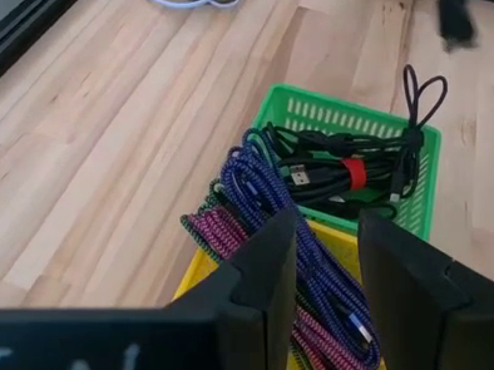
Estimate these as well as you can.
[request] How far must I push the gripper forward so the fingertips line up with the yellow basket near column 341, row 242?
A. 155 mm
B. 225 mm
[reply] A
[request] How far must I push the gripper forward so the fingertips line up with the red strap?
A. 53 mm
B. 135 mm
C. 215 mm
D. 85 mm
[reply] C
[request] How far must I push the gripper forward so the fingertips line up with the green plastic basket near column 302, row 111?
A. 136 mm
B. 264 mm
[reply] B
[request] What's the left-right and up-down distance between where the gripper is pointing and the yellow basket near column 341, row 242?
A. right: 24 mm, down: 98 mm
B. right: 24 mm, up: 98 mm
C. left: 24 mm, up: 98 mm
D. left: 24 mm, down: 98 mm
[reply] A
[request] Which direction and how far sideways to align the fingertips with the green plastic basket near column 302, row 111?
[reply] Left: 2 mm.
[request] For this frame, decide whether the end effector is aligned with the red strap to within 37 mm.
A. Yes
B. No
[reply] B
